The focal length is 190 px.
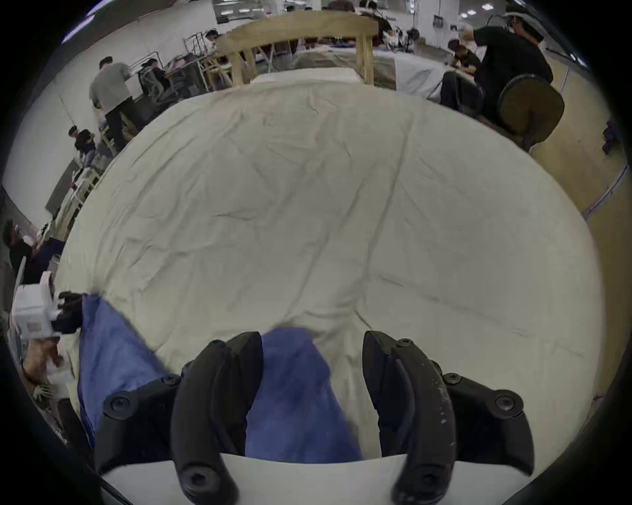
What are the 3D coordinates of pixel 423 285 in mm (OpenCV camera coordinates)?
(87, 27, 135)

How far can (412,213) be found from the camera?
0.165 meters

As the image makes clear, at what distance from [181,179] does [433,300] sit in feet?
1.151

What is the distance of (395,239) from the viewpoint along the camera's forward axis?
15.5 centimetres

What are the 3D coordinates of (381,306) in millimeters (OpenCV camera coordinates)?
(50, 41, 132)

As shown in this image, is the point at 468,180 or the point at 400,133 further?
the point at 400,133

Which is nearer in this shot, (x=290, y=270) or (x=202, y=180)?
(x=290, y=270)

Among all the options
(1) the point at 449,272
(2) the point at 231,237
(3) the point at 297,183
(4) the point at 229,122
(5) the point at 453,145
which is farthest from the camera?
(4) the point at 229,122

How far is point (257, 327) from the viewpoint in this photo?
13.2cm

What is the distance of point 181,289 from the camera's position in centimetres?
15.0

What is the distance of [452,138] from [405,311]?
31.1 cm

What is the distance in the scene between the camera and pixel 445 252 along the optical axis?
0.476 feet

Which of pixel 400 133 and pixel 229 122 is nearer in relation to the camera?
pixel 400 133

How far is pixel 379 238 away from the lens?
0.156m

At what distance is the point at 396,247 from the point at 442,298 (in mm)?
59

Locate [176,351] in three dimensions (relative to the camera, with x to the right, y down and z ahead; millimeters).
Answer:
(-129, 91, 124)

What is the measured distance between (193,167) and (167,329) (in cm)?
23.4

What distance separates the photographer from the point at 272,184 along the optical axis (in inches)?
7.63

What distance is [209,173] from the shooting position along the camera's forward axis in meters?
0.218

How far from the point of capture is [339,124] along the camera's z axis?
0.798ft

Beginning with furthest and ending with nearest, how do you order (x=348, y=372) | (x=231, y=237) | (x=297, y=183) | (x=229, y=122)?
1. (x=229, y=122)
2. (x=297, y=183)
3. (x=231, y=237)
4. (x=348, y=372)

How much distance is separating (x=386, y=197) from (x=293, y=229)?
0.098m

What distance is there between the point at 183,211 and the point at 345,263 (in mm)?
203
